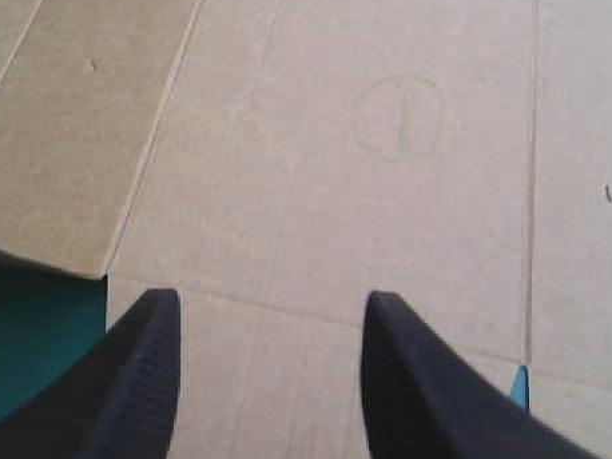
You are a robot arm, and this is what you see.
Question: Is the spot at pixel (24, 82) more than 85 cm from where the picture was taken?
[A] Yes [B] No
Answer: [B]

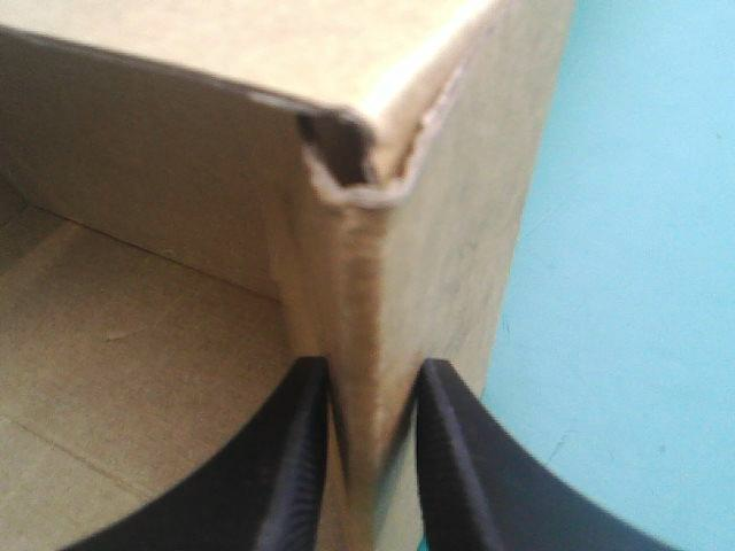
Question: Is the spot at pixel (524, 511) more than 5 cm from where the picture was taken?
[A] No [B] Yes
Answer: [B]

